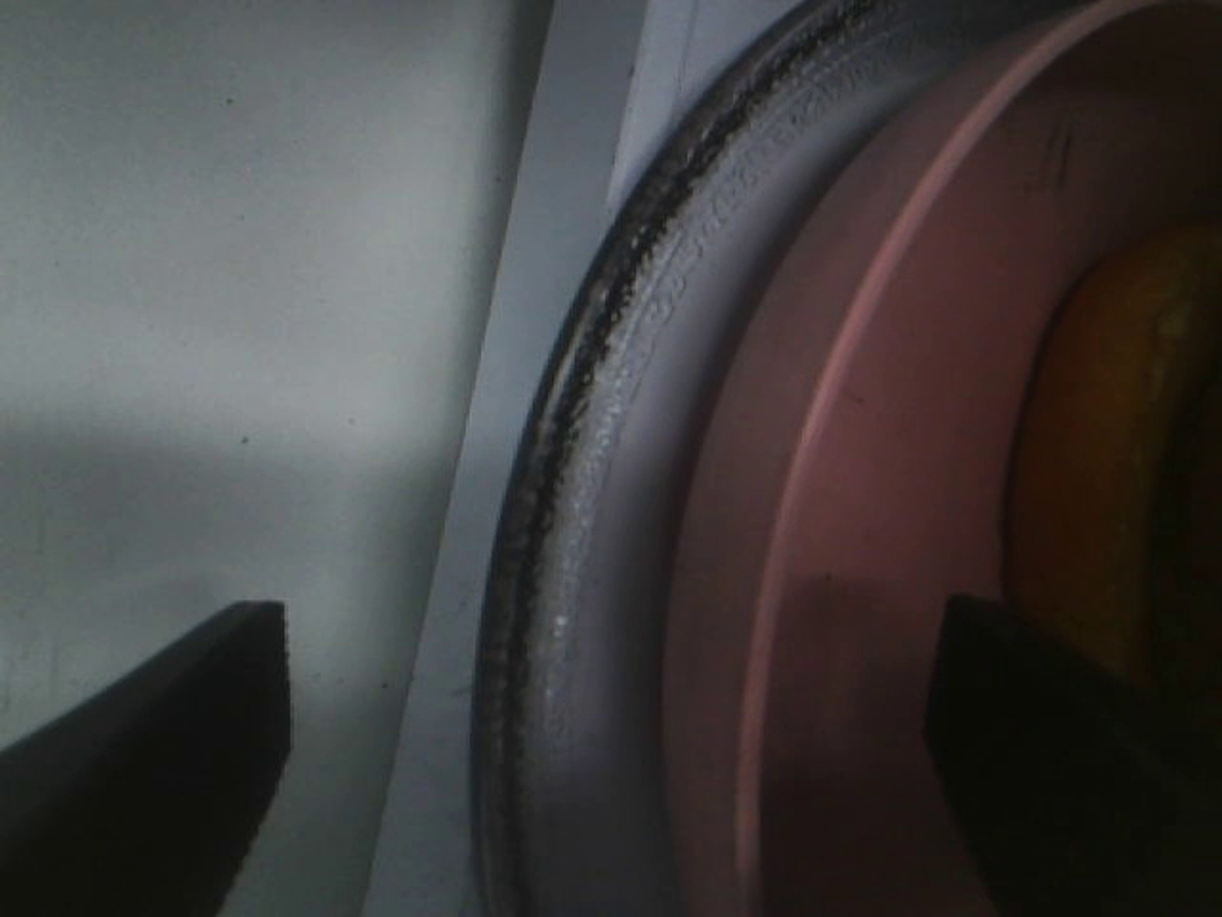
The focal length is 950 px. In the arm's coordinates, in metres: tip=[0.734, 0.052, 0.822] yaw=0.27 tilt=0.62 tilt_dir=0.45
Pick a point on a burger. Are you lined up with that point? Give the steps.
Burger: pixel (1117, 478)
Going straight down, the gripper lands at: (395, 517)
Gap right in the image ~ 0.099 m
Gap up in the image ~ 0.011 m
Image right, in the arm's axes = (cos(yaw), sin(yaw)) = (cos(0.27), sin(0.27)) = (0.964, 0.267)
Image up, in the arm's axes = (-sin(yaw), cos(yaw)) = (-0.267, 0.964)
Move = gap right * image right + gap up * image up = 0.099 * (0.964, 0.267) + 0.011 * (-0.267, 0.964) = (0.092, 0.037) m
Target = tip + move = (0.734, 0.052) + (0.092, 0.037) = (0.826, 0.089) m
Distance to move = sqrt(0.092**2 + 0.037**2) = 0.099 m
Lined up (within 0.02 m)? 0.099 >= 0.02, so no
